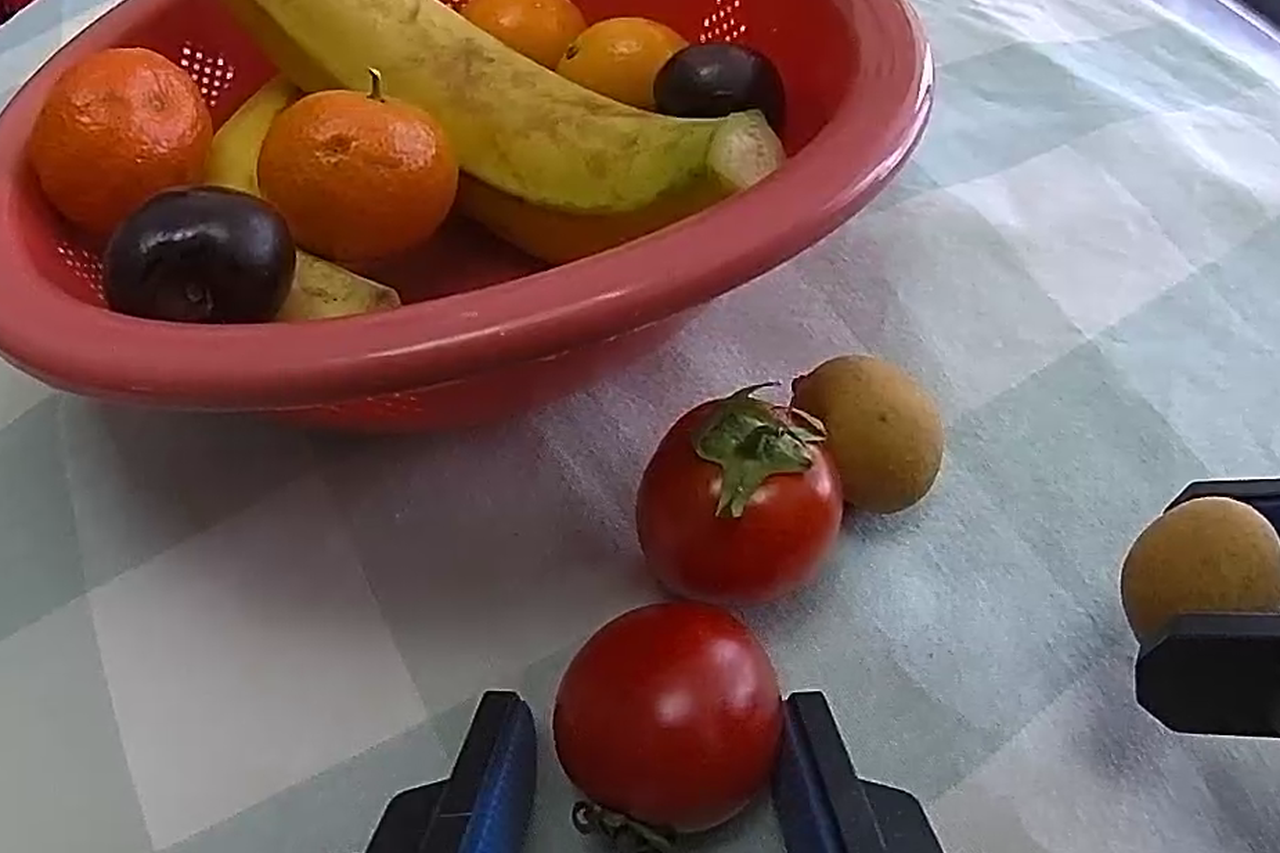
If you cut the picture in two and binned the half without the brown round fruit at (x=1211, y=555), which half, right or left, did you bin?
left
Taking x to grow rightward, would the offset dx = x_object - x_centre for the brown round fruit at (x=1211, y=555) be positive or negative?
positive
